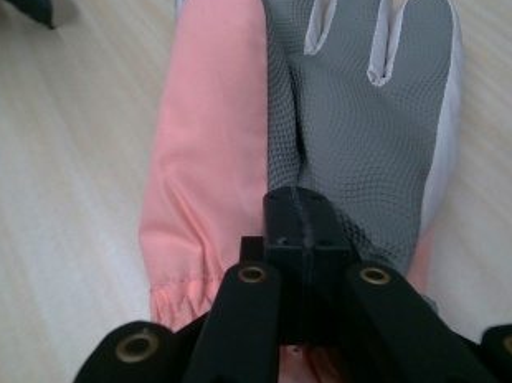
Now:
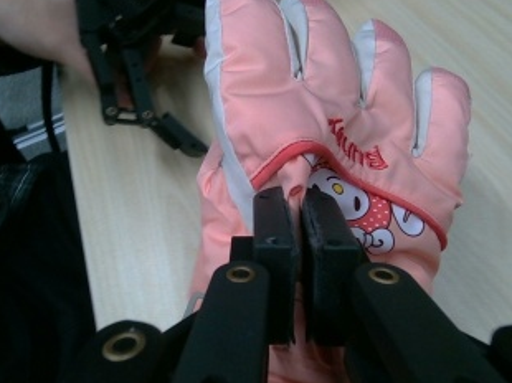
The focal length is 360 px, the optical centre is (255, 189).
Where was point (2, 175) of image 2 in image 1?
out of view
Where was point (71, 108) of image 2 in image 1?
out of view
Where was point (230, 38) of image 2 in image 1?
out of view
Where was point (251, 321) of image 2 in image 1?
on the gripper
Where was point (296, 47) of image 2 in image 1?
out of view
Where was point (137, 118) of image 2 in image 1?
out of view
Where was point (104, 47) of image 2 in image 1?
out of view
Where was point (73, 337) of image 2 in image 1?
out of view
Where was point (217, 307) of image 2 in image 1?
on the gripper
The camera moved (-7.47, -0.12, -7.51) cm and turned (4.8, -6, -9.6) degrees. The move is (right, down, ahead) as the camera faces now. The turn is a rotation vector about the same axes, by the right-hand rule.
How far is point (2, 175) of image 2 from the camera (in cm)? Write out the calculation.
In image 1: out of view, so can't triangulate
Depth ~ 32.7 cm
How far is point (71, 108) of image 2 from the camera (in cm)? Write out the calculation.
In image 1: out of view, so can't triangulate
Depth ~ 32.3 cm
